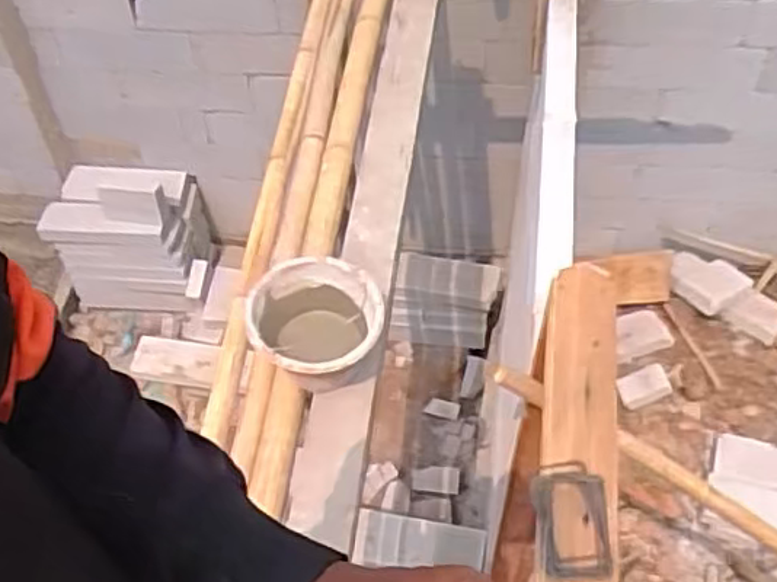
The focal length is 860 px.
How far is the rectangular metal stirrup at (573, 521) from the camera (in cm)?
119.1
